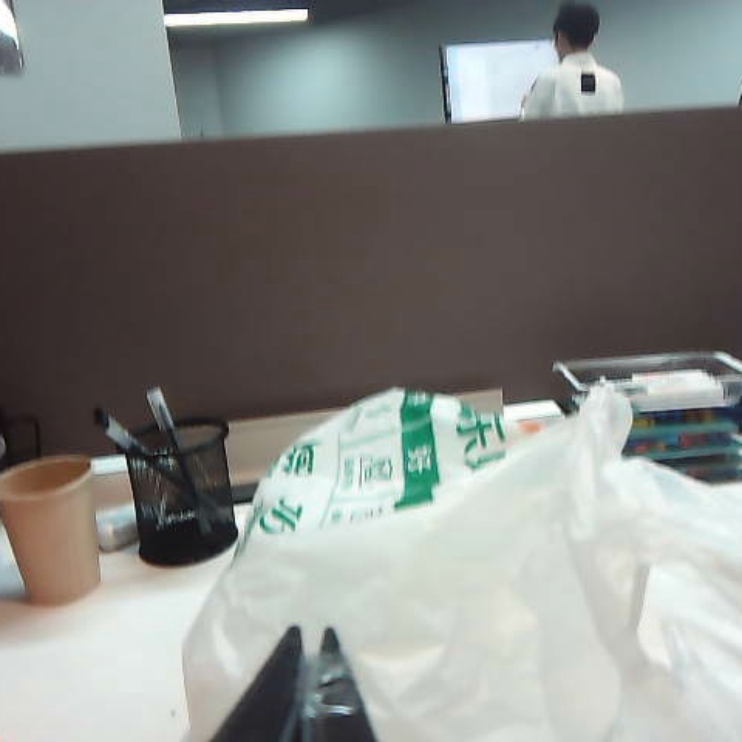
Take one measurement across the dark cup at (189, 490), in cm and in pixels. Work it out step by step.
Actual size ≈ 7.6 cm
Edges: (133, 497), (229, 486)
Apparent size = √((229 - 133)² + (497 - 486)²) = 97 px
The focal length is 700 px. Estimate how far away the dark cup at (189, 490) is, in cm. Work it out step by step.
Distance = focal length · actual size / apparent size = 700 · 7.6 / 97 = 54.8 cm
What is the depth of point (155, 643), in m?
0.473
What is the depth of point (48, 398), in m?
0.739
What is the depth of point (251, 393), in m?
0.774
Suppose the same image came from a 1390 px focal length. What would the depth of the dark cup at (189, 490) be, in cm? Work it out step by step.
Distance = focal length · actual size / apparent size = 1390 · 7.6 / 97 = 108.9 cm
